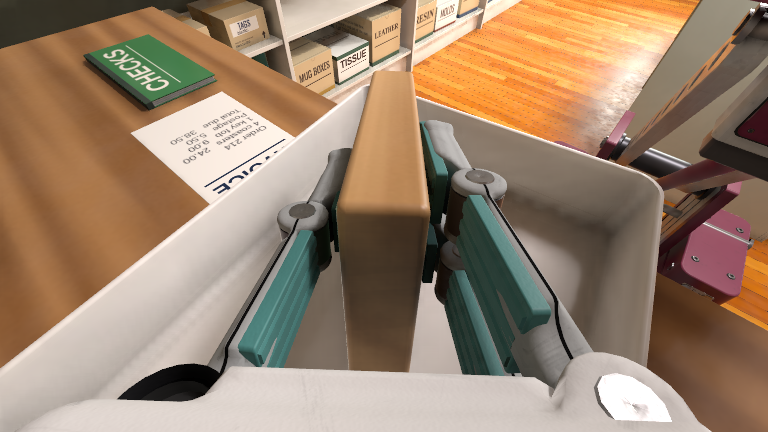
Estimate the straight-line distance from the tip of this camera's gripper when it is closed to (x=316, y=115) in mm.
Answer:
241

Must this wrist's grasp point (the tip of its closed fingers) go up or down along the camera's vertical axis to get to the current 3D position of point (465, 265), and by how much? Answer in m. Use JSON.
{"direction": "down", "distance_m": 0.023}

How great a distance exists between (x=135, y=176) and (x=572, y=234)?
0.36m

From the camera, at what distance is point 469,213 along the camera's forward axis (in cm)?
8.0

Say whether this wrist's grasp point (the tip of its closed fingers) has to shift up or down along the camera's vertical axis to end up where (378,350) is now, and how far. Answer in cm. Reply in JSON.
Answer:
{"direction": "down", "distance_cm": 5.8}

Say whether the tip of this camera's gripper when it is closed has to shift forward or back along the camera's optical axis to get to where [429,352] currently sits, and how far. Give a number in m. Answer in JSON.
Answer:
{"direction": "forward", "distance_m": 0.059}

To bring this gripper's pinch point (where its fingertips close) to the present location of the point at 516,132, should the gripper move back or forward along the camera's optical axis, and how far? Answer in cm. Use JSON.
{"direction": "forward", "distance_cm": 10.0}

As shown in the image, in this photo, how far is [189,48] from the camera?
1.414ft

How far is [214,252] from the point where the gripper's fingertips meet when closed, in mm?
129

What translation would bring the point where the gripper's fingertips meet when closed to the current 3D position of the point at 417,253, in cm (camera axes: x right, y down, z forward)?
(0.8, 2.1, -4.3)

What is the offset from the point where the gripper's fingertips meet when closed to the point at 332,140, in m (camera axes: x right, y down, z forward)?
(-0.042, -0.049, 0.127)

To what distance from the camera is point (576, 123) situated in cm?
179.0

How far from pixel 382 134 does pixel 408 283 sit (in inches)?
2.07

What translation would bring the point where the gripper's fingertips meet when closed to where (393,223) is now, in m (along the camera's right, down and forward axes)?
(0.001, 0.013, -0.049)

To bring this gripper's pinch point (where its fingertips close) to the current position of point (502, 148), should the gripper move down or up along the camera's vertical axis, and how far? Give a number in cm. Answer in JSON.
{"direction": "up", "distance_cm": 3.9}

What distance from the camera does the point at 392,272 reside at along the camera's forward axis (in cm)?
9.2

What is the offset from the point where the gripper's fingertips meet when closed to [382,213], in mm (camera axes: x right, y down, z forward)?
(-2, 10, -50)

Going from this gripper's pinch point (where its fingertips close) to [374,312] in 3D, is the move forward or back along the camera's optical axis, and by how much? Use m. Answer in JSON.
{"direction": "back", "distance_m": 0.027}

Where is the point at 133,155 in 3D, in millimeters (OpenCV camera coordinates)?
(-228, -55, 298)

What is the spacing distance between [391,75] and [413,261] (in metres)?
0.13
